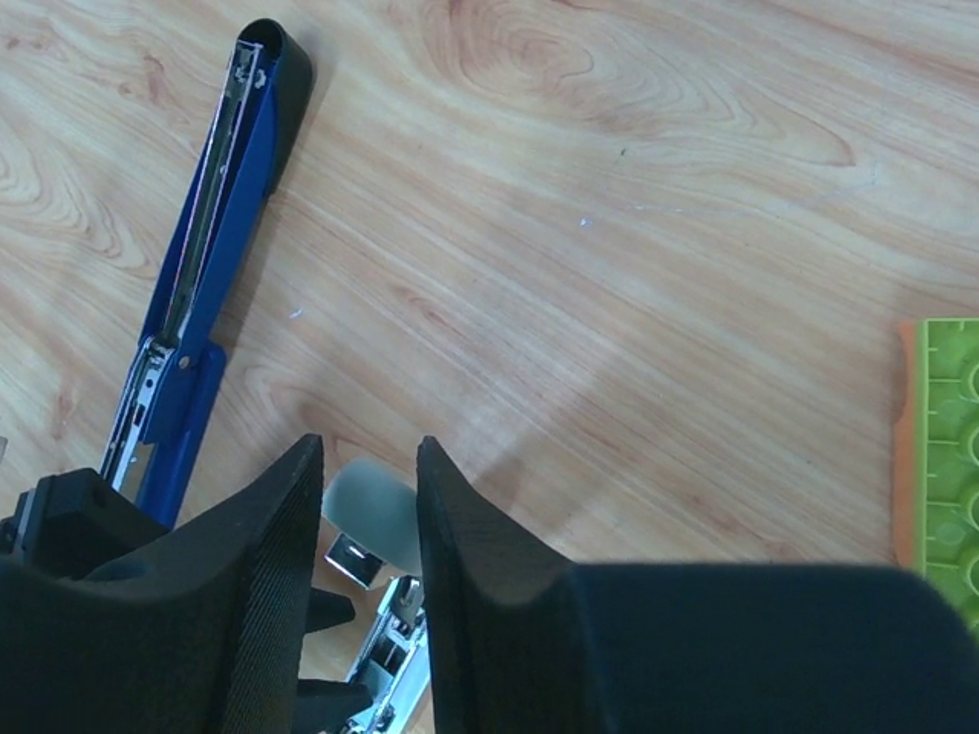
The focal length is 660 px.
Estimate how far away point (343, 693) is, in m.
0.233
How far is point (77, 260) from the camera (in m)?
0.348
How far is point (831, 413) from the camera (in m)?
0.202
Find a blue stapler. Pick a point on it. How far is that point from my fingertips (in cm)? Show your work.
Where the fingertips would meet: at (368, 450), depth ~ 14.9 cm
Blue stapler: at (178, 366), depth ~ 28.8 cm
Forward = object depth - fingertip depth = 28.8 - 14.9 = 13.9 cm
Right of the fingertips ~ -8.9 cm
Down from the fingertips ~ -1.8 cm
Total distance = sqrt(forward**2 + right**2 + down**2) = sqrt(13.9**2 + (-8.9)**2 + (-1.8)**2) = 16.6 cm
